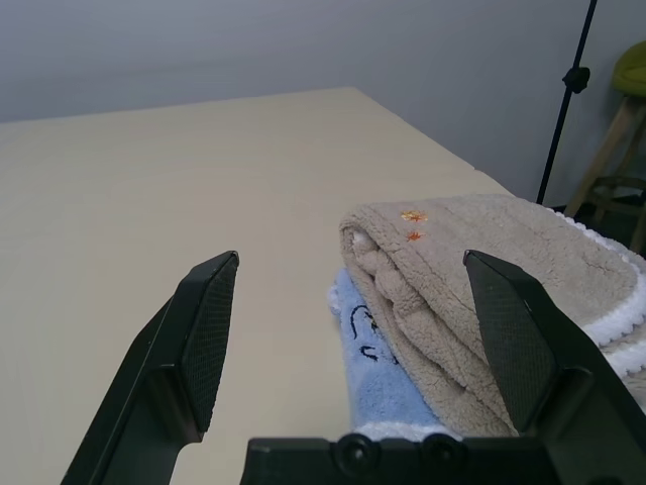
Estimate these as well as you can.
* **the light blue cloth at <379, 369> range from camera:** 0.192 m
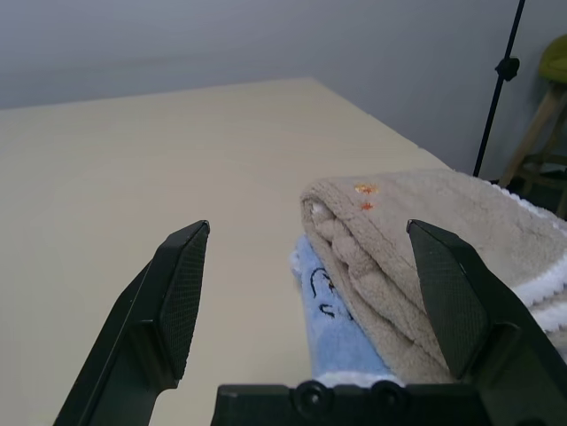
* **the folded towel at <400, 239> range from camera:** 0.169 m
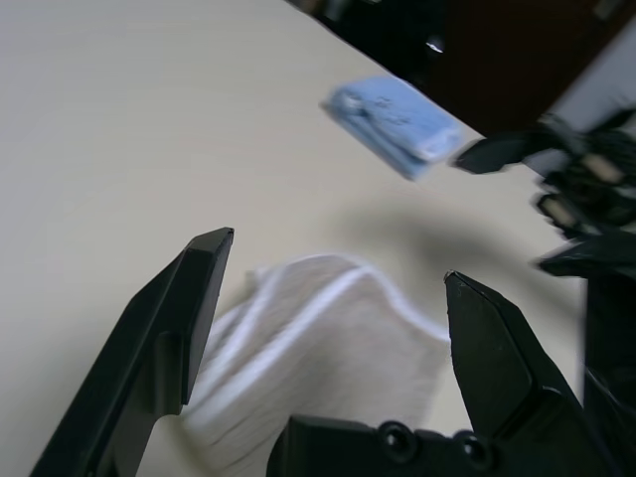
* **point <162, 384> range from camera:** 0.085 m
